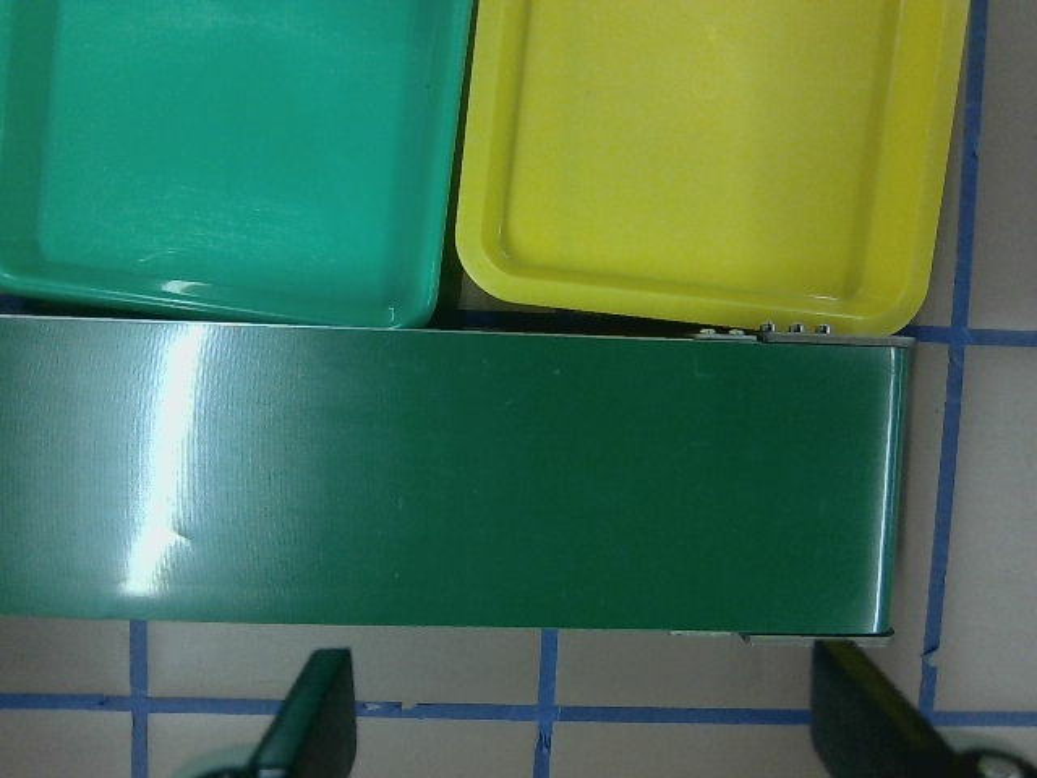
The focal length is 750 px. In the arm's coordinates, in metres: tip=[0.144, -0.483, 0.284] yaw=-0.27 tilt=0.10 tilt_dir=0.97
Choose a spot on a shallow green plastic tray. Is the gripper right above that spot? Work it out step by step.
Shallow green plastic tray: at (229, 158)
Where the gripper would land: (533, 498)
Error right in the image ≈ -0.164 m
Error up in the image ≈ 0.189 m
Image right, in the arm's axes = (cos(yaw), sin(yaw)) = (cos(-0.27), sin(-0.27)) = (0.964, -0.267)
Image up, in the arm's axes = (-sin(yaw), cos(yaw)) = (0.267, 0.964)
Move = error right × image right + error up × image up = -0.164 × (0.964, -0.267) + 0.189 × (0.267, 0.964) = (-0.108, 0.226) m
Target = tip + move = (0.144, -0.483) + (-0.108, 0.226) = (0.036, -0.257) m
Distance to move = √((-0.108)² + 0.226²) = 0.250 m
Lined up (within 0.02 m)? 0.250 ≥ 0.02, so no
